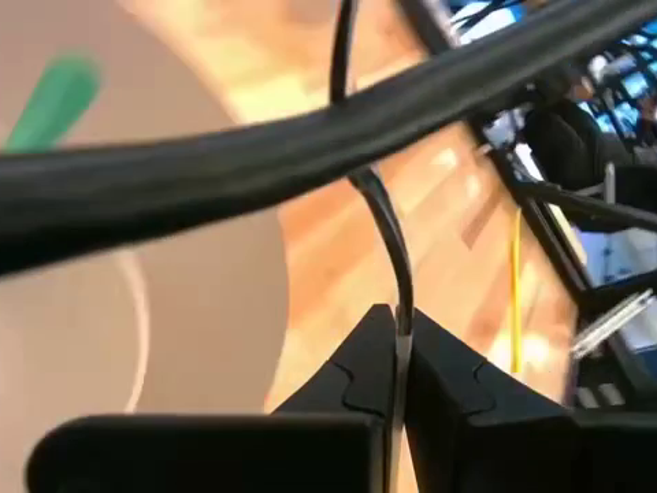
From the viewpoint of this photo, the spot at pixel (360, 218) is 41 cm away.
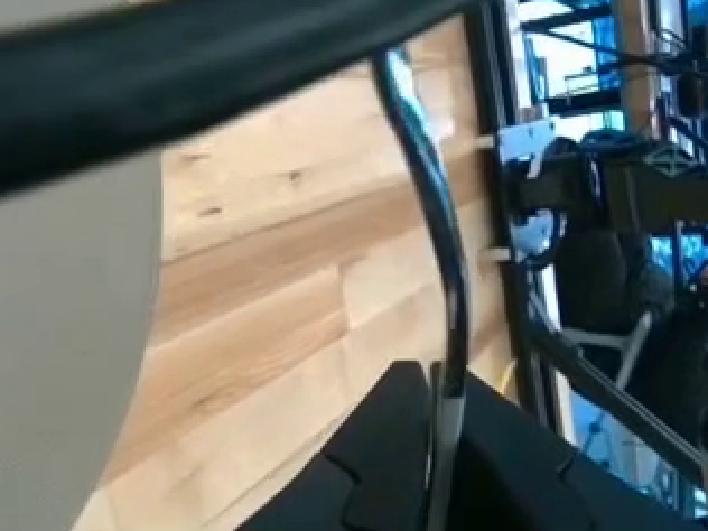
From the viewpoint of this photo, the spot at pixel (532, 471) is 7 cm away.
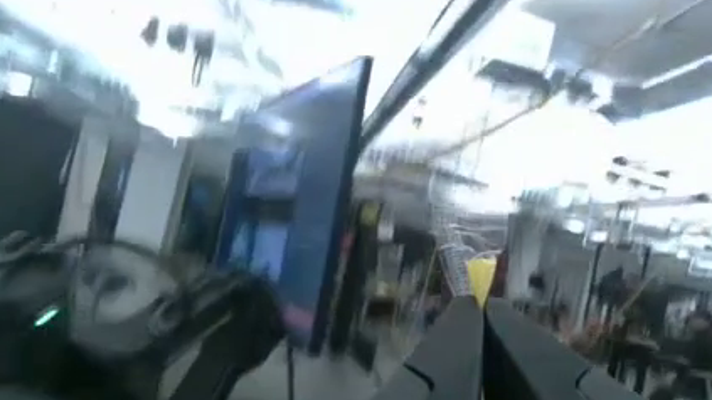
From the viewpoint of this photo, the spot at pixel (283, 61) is 411 cm away.
